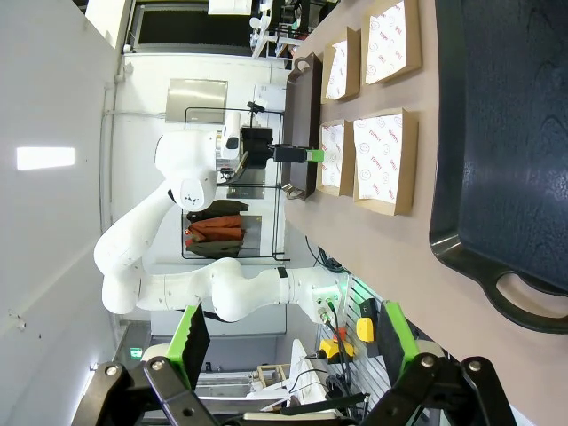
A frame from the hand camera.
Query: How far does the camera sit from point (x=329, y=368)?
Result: Point (x=329, y=368) has a depth from the camera of 37.7in.
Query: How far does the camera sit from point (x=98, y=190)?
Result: Point (x=98, y=190) has a depth from the camera of 139.0in.
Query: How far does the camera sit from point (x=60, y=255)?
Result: Point (x=60, y=255) has a depth from the camera of 99.8in.
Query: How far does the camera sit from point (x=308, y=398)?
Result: Point (x=308, y=398) has a depth from the camera of 37.8in.
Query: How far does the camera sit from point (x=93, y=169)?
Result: Point (x=93, y=169) has a depth from the camera of 130.6in.
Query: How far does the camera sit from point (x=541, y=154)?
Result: Point (x=541, y=154) has a depth from the camera of 8.2in.
